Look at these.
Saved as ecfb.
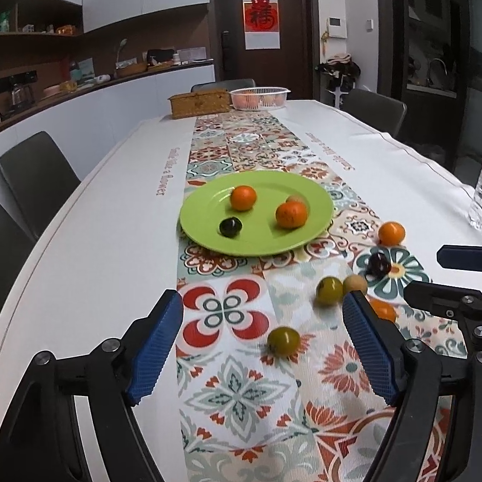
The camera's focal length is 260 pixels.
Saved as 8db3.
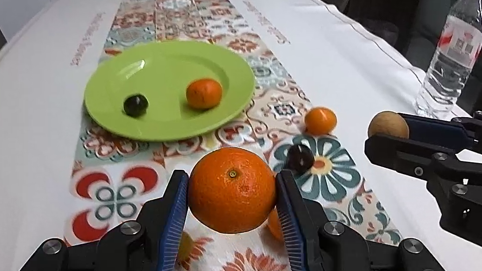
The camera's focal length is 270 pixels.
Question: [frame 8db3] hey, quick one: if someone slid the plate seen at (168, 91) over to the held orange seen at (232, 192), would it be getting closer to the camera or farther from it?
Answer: closer

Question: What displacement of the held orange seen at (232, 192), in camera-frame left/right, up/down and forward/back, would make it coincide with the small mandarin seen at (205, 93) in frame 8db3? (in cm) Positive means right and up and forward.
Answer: (-2.9, 4.9, 19.0)

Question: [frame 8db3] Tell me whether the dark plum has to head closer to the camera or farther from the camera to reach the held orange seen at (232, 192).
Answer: closer

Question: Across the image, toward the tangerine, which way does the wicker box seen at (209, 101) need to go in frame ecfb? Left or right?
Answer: right

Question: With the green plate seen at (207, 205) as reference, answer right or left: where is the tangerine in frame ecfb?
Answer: right

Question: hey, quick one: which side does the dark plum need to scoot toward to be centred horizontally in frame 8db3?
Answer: right

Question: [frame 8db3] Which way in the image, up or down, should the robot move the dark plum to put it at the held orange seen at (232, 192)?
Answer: down

